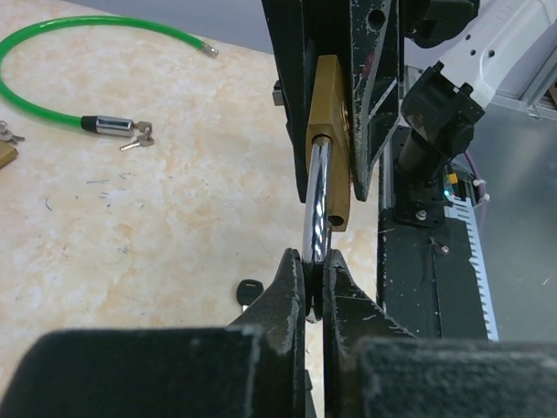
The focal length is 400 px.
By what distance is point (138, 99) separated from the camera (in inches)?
22.50

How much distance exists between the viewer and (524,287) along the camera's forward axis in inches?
17.58

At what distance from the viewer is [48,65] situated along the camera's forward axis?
1.941ft

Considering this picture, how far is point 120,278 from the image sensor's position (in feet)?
1.294

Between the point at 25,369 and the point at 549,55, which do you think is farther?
the point at 549,55

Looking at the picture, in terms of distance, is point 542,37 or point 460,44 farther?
point 542,37

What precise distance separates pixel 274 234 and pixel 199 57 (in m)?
0.373

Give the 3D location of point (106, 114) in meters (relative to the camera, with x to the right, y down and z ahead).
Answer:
(-0.224, -0.124, 0.541)

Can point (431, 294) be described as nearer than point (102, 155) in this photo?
Yes

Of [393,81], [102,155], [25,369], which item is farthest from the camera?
[102,155]

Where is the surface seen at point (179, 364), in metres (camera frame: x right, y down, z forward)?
(-0.008, 0.013, 0.033)

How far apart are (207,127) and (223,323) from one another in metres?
0.285

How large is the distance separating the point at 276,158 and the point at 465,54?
10.28 inches

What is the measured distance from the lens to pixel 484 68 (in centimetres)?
40.5

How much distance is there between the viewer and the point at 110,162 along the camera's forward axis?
0.489m

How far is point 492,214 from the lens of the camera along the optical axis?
1.711ft

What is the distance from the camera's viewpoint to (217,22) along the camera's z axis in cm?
74.3

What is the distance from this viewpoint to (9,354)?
34.0cm

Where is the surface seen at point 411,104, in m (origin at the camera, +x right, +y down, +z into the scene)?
(0.159, -0.125, 0.459)

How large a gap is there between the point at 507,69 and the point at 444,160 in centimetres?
12.8

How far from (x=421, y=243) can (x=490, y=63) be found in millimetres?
217

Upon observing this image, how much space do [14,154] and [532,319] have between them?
60.9cm

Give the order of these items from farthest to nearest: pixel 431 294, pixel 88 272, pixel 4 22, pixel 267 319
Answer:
pixel 4 22 > pixel 431 294 > pixel 88 272 > pixel 267 319
